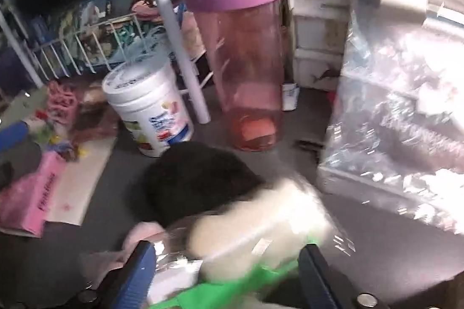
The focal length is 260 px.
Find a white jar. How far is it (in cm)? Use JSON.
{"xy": [141, 89], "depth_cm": 20.8}
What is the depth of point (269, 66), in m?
0.184
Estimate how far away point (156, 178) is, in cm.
19.6
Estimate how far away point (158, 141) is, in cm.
25.8
